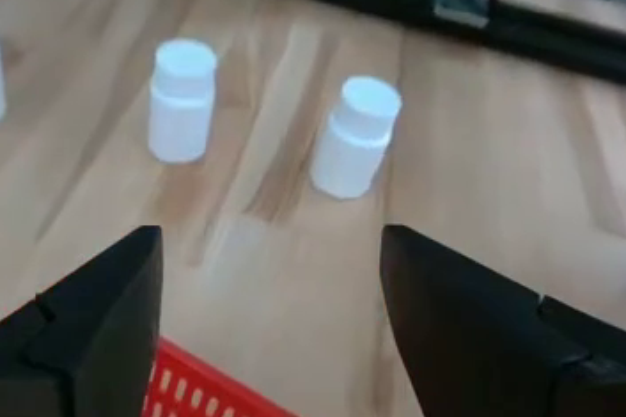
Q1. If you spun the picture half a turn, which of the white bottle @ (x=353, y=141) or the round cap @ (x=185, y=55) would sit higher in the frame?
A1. The white bottle.

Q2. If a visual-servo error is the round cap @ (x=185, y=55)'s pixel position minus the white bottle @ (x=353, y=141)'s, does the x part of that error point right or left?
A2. Left.

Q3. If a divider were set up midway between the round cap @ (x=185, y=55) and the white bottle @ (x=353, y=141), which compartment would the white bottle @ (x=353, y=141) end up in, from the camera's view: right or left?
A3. Right.

